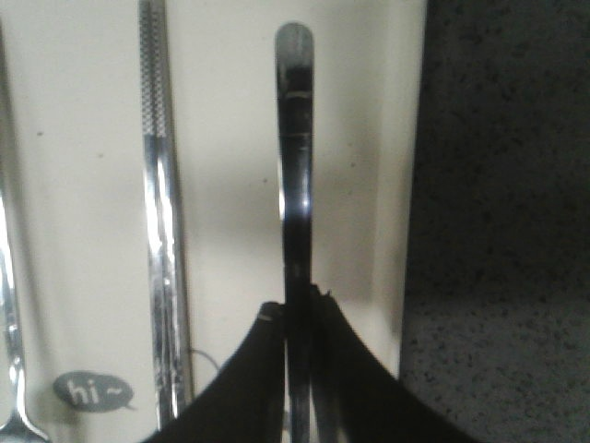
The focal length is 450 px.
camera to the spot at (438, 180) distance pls Depth: 14.3 cm.
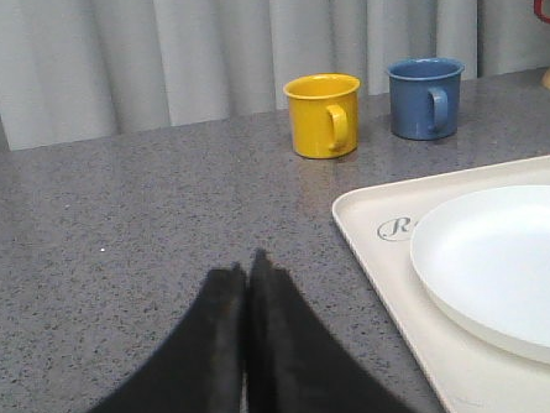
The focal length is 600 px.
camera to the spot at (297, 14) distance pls Depth: 73.2 cm.
